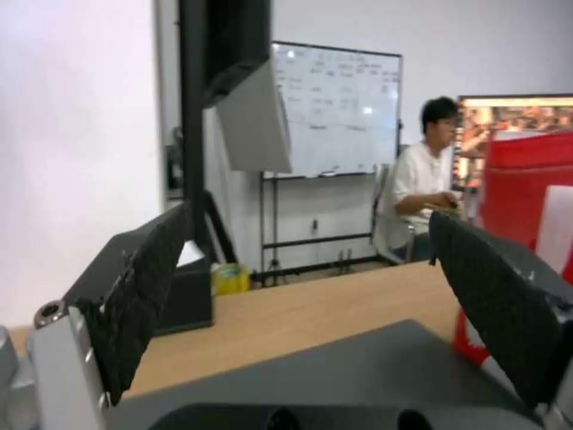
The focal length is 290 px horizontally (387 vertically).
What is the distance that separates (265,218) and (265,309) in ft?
7.56

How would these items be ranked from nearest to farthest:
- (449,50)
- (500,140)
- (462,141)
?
(500,140), (462,141), (449,50)

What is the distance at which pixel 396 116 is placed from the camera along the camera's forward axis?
3.17 metres

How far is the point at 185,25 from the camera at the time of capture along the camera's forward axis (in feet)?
2.35

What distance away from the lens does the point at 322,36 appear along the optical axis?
9.283 ft

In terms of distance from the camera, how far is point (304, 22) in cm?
275.3

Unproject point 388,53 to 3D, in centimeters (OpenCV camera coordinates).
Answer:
(109.1, -132.0, 311.1)

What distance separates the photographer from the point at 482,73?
3580 millimetres

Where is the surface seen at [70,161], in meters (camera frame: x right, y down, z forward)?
(-0.425, -0.080, 0.554)

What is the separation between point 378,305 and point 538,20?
4881 mm

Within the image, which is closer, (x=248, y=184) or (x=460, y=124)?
(x=460, y=124)

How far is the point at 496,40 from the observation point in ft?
11.78

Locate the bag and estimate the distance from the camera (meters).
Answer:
(525, 172), 0.313 meters

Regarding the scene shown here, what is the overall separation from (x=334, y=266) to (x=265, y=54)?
9.018ft

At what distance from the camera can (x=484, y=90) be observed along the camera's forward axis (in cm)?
362.5

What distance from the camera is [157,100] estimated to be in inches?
24.11

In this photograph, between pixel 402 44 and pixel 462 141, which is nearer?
pixel 462 141

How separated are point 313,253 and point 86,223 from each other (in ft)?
8.73
